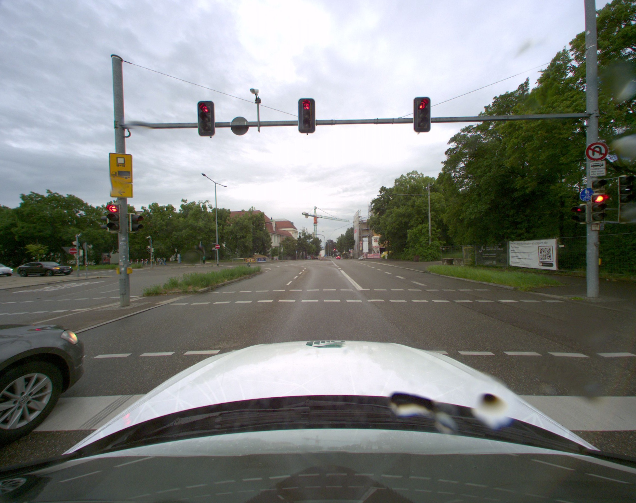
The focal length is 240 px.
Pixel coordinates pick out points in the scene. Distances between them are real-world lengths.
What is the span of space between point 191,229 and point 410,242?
46637mm

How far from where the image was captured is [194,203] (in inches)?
2338

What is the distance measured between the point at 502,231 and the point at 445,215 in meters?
4.27

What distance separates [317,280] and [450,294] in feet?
21.6

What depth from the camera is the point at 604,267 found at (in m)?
11.5

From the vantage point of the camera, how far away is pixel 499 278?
1090 cm

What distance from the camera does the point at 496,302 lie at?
7.11 metres

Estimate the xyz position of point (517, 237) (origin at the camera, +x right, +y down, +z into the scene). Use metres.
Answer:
(12.92, -0.82, 15.80)

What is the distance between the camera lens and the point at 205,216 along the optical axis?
166ft

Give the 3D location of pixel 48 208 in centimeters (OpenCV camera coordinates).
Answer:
(-4670, -698, 4065)

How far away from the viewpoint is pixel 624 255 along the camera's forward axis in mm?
10536

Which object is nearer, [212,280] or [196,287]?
[196,287]

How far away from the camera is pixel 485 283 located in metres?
11.2

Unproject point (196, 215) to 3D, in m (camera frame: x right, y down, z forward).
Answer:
(-27.39, -7.47, 51.84)

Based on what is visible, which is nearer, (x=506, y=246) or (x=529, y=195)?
(x=529, y=195)

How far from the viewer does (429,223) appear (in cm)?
3480

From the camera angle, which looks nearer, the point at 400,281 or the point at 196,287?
the point at 196,287

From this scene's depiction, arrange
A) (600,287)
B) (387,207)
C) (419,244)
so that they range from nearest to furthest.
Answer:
(600,287), (419,244), (387,207)

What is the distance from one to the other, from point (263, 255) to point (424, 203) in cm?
3585

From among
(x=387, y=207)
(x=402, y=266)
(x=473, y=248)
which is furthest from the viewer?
(x=387, y=207)

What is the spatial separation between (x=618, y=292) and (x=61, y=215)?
208ft

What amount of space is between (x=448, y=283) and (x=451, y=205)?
9699 millimetres

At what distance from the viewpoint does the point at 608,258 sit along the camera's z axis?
11.0m
